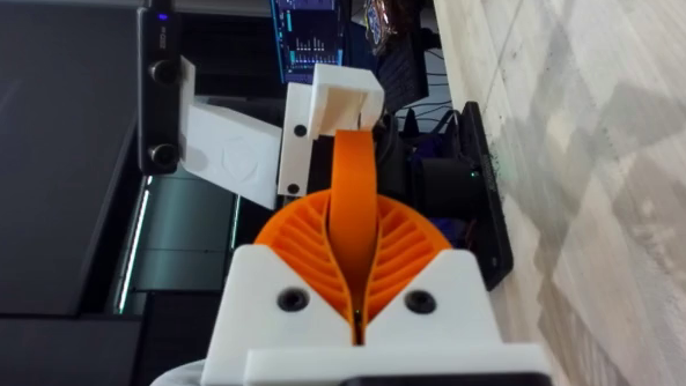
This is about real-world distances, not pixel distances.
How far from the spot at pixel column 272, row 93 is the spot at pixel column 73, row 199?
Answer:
I'd say 1.93 m.
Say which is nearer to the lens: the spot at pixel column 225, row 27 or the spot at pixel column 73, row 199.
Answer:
The spot at pixel column 73, row 199 is in front.
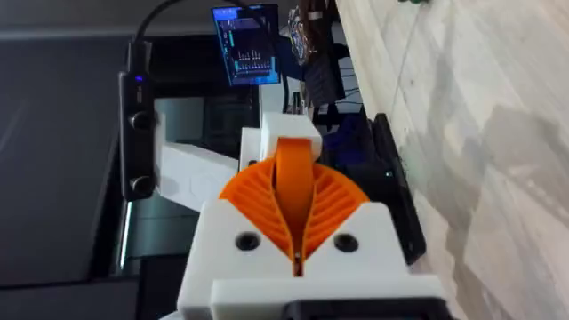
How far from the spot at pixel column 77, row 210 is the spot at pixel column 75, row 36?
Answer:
I'd say 2.27 m.
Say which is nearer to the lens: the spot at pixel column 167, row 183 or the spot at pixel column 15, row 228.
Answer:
The spot at pixel column 167, row 183 is in front.
